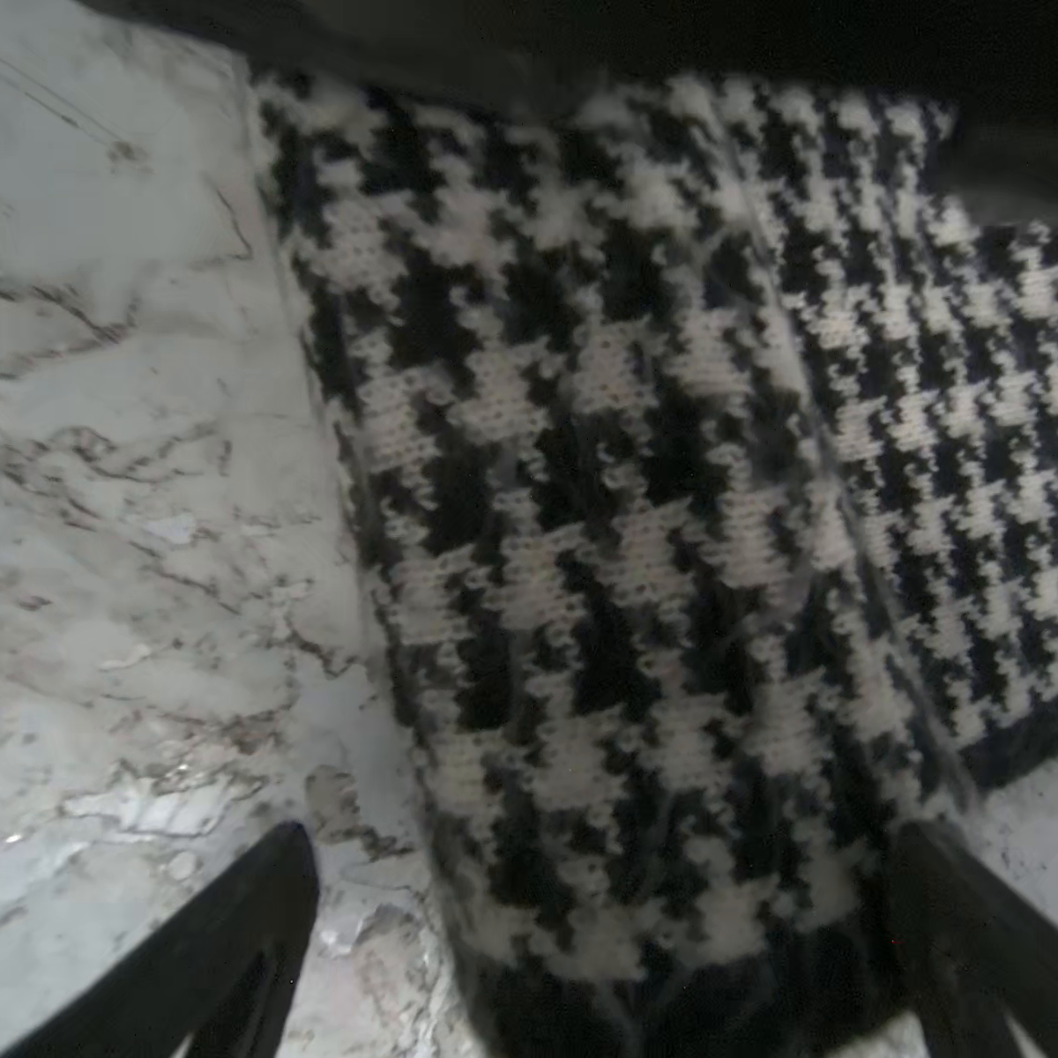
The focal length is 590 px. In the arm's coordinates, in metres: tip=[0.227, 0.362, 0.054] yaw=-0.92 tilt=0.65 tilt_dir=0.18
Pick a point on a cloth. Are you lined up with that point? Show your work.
Cloth: at (809, 472)
Where the gripper would land, going straight down: (591, 863)
Offset right in the picture ~ 0.032 m
Offset up in the picture ~ 0.059 m
Picture right, in the arm's axes = (cos(yaw), sin(yaw)) = (cos(-0.92), sin(-0.92)) = (0.606, -0.796)
Picture up, in the arm's axes = (-sin(yaw), cos(yaw)) = (0.796, 0.606)
Move = offset right * picture right + offset up * picture up = 0.032 * (0.606, -0.796) + 0.059 * (0.796, 0.606) = (0.066, 0.010) m
New position = tip + move = (0.227, 0.362) + (0.066, 0.010) = (0.293, 0.372) m
Length of the move = sqrt(0.066**2 + 0.010**2) = 0.067 m
Lined up (within 0.02 m)? 0.067 >= 0.02, so no
